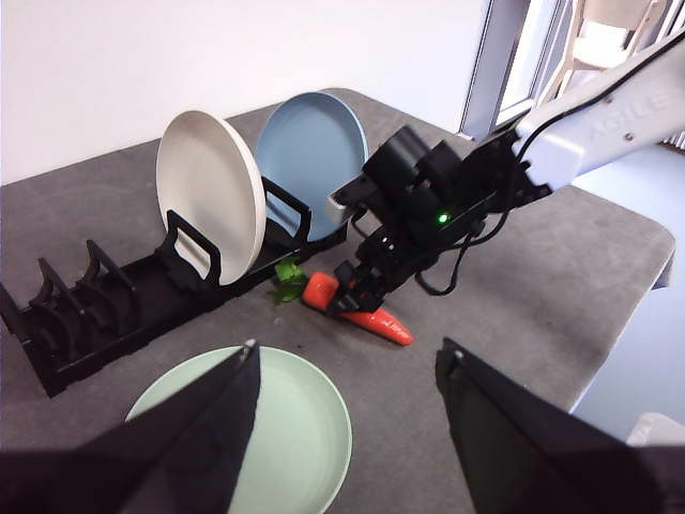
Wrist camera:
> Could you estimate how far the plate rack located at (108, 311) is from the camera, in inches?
about 21.3 inches
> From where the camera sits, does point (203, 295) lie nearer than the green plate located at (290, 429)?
no
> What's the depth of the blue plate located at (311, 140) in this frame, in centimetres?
about 68.2 centimetres
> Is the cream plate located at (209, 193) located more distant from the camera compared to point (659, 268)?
no
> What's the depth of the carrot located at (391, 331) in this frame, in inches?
about 21.5 inches
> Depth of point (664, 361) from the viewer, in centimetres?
about 149.5 centimetres
